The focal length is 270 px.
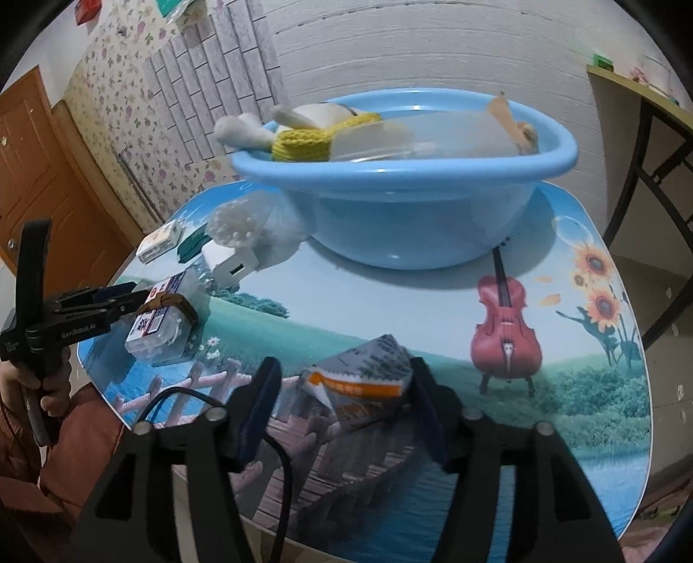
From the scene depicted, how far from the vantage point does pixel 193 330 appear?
0.19 metres

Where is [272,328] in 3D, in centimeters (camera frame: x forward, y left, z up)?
(17.2, 4.8, -2.5)

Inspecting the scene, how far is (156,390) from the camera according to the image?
0.508 ft

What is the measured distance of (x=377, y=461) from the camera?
0.350 ft

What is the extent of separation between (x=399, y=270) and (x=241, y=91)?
0.90 metres

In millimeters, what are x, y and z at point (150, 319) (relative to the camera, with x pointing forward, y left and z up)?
(159, 144, -21)

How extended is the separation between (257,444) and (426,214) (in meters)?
0.12

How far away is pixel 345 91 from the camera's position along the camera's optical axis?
60.7 cm

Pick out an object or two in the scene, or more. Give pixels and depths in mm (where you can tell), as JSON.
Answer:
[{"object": "crinkled snack packet", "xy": [364, 377], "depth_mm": 106}, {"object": "blue basin", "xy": [412, 217], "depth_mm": 120}, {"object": "black cable", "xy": [287, 474]}]

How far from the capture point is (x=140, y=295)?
18.2 centimetres

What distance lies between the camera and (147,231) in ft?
5.17

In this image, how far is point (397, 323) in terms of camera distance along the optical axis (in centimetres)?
15.6

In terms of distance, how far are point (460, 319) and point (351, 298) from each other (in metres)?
0.07

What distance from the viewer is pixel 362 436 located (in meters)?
0.12

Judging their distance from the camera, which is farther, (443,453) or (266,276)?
(266,276)

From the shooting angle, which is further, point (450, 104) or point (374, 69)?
point (374, 69)

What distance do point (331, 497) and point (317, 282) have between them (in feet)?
0.46

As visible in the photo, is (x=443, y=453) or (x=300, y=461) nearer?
(x=443, y=453)
